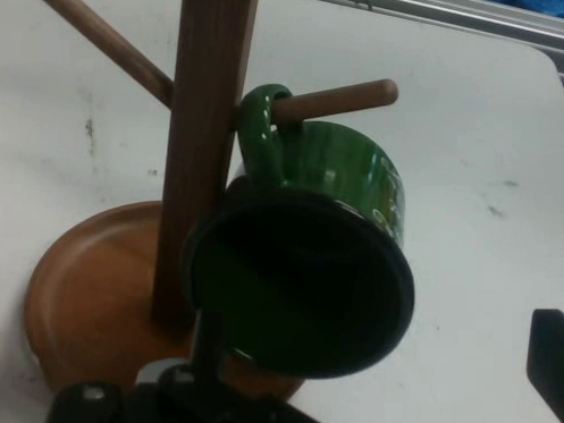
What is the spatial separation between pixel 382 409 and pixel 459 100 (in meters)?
0.328

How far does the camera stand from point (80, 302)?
34.5cm

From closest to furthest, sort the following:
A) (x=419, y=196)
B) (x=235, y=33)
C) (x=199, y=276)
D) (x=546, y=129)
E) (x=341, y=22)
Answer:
(x=235, y=33) → (x=199, y=276) → (x=419, y=196) → (x=546, y=129) → (x=341, y=22)

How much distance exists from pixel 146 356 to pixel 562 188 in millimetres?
352

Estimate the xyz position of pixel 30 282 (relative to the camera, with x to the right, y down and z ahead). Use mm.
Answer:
(-126, 36, 343)

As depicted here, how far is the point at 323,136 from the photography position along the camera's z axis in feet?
0.933

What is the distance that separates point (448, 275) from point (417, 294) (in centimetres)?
3.1

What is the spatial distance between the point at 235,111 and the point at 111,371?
0.145m

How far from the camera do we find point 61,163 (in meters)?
0.442

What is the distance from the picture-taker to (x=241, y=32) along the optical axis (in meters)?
0.230

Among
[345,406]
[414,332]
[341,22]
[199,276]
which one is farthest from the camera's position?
[341,22]

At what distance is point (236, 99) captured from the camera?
254 millimetres

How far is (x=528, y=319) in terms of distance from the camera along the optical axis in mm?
423

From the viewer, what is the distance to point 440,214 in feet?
1.575

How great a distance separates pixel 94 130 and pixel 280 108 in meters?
0.254

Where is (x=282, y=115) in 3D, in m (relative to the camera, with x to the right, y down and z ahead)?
(0.000, -0.036, 0.255)

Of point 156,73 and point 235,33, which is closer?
point 235,33

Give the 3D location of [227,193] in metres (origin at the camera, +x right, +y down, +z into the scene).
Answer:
(-0.022, -0.007, 0.276)

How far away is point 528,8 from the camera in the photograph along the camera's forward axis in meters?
0.963

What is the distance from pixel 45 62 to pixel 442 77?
1.109ft

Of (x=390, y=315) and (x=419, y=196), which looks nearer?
(x=390, y=315)

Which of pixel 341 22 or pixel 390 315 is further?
pixel 341 22

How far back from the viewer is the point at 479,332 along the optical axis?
407 mm
